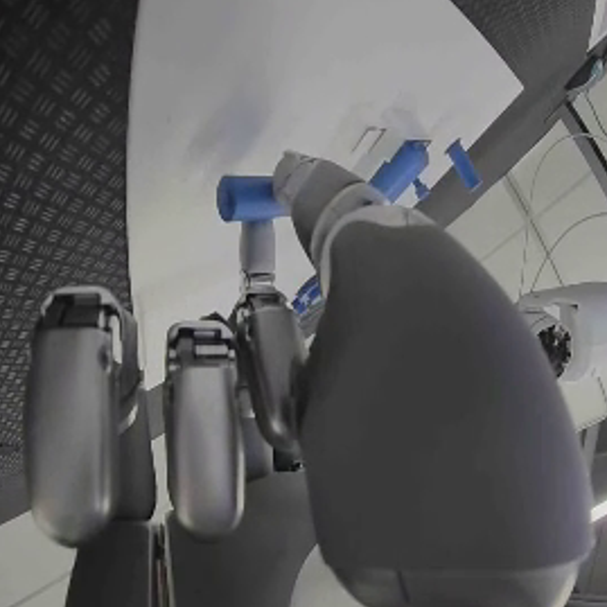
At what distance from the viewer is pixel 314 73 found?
4.42 inches

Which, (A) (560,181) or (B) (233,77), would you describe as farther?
(A) (560,181)

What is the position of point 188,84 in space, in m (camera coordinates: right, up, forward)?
(-0.038, 0.057, 0.085)

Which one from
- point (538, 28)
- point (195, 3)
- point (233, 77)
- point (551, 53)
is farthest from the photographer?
point (551, 53)

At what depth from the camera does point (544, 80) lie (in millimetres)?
299

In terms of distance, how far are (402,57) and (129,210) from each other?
143mm

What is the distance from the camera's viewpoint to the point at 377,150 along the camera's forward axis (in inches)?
6.72

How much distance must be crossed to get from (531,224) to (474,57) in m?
1.345

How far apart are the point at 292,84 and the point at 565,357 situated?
42.8cm

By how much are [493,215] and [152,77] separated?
147.4 centimetres

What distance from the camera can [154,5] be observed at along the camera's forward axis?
5.9 centimetres

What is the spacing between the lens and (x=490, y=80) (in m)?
0.204

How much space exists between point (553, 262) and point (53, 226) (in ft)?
5.450

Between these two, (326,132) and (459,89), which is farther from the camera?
(459,89)

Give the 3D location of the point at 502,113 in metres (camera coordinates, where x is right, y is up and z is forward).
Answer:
(0.254, 0.196, 0.309)

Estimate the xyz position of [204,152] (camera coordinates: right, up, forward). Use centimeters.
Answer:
(-4.1, 4.9, 11.4)

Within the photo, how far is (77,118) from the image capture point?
0.073 m

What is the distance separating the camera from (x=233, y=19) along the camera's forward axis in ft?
0.247

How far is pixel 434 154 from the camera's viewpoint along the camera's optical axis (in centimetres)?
26.8

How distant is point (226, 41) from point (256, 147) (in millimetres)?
51

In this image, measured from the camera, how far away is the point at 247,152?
129 mm

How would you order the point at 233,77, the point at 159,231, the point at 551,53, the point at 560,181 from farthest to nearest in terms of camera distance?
the point at 560,181 > the point at 551,53 > the point at 159,231 > the point at 233,77

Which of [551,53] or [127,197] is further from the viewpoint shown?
[551,53]
